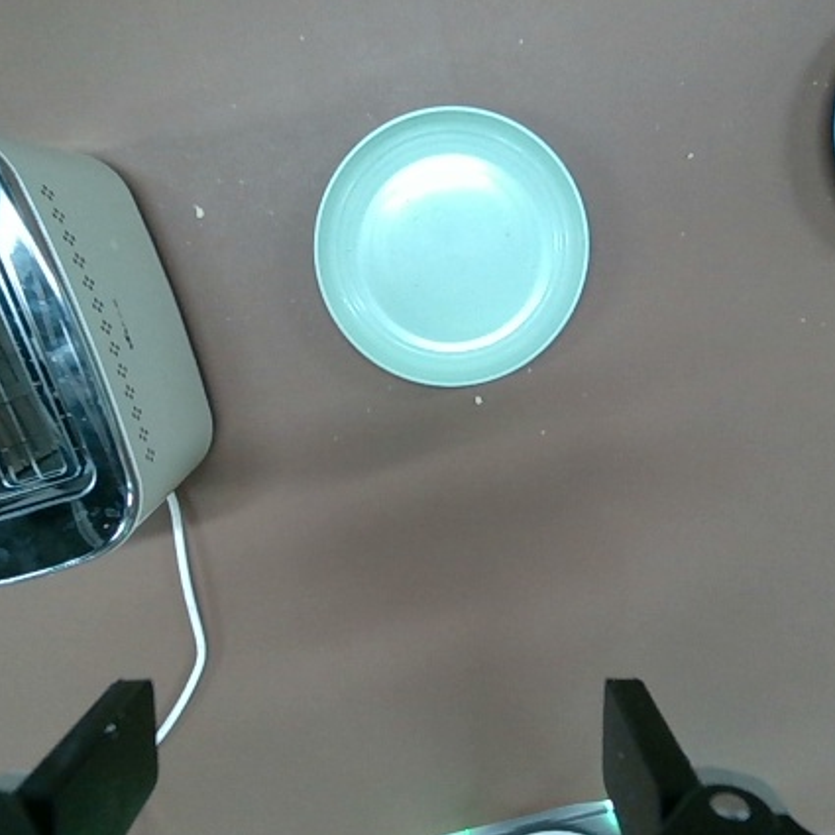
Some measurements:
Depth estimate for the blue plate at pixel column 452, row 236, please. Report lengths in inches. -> It's roughly 22.3 inches from the lens.
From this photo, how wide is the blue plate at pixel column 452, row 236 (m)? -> About 0.199 metres across.
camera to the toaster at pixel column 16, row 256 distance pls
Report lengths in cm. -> Depth: 39.5 centimetres.
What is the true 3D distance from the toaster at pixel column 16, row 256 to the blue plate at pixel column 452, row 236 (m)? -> Straight line: 0.292 metres.
